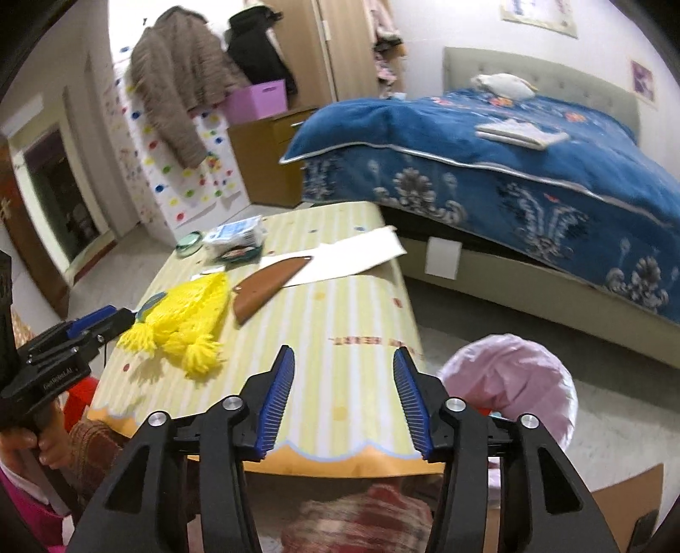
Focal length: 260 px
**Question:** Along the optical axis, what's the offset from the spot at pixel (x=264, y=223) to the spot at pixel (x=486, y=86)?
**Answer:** 73.4 centimetres.

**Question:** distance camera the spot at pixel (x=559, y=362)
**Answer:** 33.3 centimetres.

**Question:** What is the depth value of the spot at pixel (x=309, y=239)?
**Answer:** 43.9 centimetres.

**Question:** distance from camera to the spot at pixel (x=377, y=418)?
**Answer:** 20.8 centimetres.

